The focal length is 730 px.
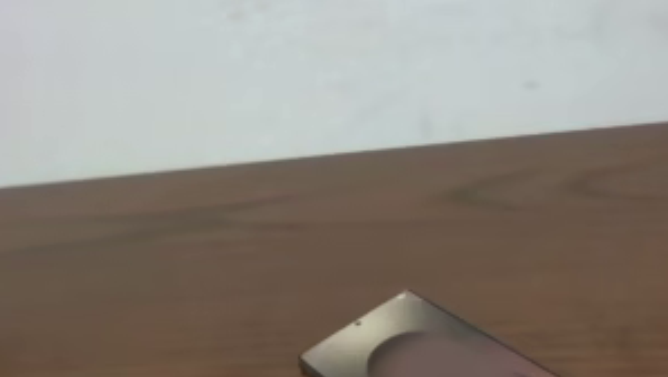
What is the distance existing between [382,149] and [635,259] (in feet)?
0.864

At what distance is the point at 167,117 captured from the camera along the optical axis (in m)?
0.637

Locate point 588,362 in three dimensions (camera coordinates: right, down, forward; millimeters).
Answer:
(123, 84, 335)

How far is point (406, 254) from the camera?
0.457m

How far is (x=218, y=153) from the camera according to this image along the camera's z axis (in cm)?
64.5

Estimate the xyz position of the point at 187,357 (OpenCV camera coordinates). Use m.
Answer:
(-0.079, 0.094, 0.411)

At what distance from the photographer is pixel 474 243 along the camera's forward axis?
0.454m

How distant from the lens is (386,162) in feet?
1.945

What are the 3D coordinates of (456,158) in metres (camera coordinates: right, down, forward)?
(0.097, -0.024, 0.572)

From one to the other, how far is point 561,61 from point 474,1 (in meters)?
0.083

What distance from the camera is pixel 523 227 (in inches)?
18.06

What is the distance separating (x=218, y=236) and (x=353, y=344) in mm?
183

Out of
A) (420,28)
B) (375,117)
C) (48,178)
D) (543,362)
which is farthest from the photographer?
(48,178)

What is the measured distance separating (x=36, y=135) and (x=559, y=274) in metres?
0.467

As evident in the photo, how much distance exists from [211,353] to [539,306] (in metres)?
0.181

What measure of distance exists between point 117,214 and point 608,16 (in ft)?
1.338

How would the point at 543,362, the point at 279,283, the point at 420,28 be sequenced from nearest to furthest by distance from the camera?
the point at 543,362 < the point at 279,283 < the point at 420,28

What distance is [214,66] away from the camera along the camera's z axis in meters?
0.608

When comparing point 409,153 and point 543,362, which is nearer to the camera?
point 543,362

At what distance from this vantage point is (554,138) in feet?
1.874

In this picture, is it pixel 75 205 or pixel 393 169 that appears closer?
pixel 393 169

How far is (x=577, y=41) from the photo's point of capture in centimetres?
55.1
